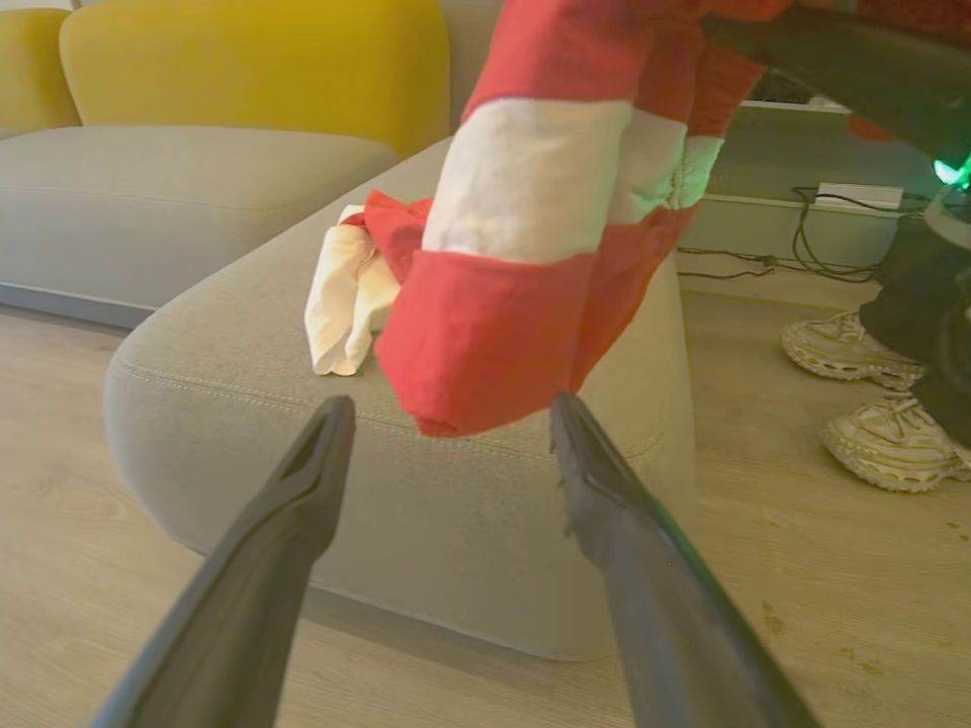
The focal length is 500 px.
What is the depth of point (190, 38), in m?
1.34
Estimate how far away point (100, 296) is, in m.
1.05
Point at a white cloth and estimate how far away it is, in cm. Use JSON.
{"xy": [355, 284], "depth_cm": 44.5}
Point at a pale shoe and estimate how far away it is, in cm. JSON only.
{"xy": [886, 441], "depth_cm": 76.8}
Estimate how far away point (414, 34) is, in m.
1.19
